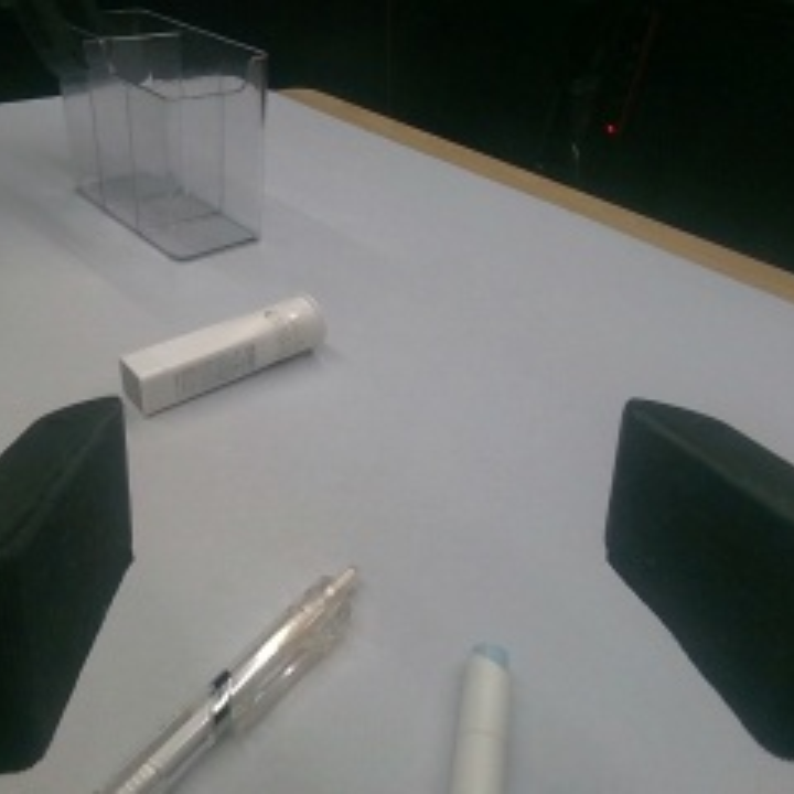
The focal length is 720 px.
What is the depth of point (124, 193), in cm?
41.0
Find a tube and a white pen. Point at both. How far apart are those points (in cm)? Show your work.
Tube: at (223, 352), depth: about 29.3 cm
White pen: at (481, 716), depth: about 18.1 cm
Difference in the image plane: about 12.5 cm
Depth difference = 29.3 - 18.1 = 11.2 cm
Distance = sqrt(difference in the image plane^2 + depth difference^2) = sqrt(12.5^2 + 11.2^2) = 16.8 cm
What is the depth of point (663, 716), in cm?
19.7
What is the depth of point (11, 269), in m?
0.373
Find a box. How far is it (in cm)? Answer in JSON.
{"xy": [170, 140], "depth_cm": 35.7}
